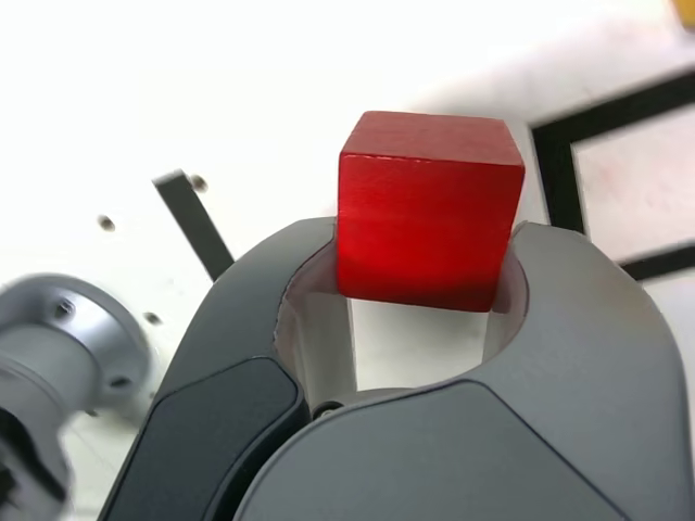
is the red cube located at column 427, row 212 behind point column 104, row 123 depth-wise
No
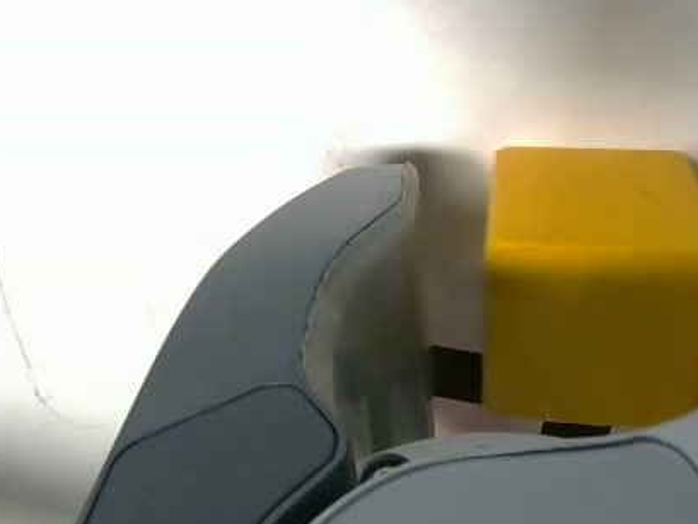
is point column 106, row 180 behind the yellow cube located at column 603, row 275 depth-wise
Yes
